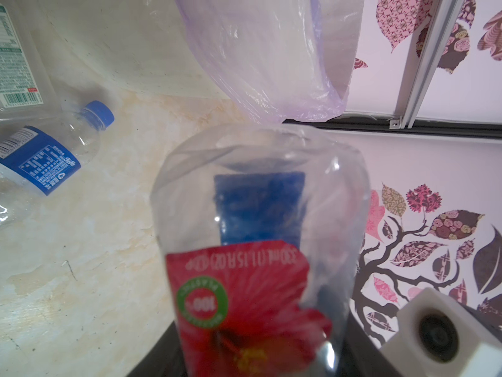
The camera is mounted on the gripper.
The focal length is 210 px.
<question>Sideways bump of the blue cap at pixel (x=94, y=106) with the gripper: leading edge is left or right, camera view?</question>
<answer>Left.</answer>
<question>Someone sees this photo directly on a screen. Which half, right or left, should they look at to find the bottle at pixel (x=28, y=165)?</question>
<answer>Left.</answer>
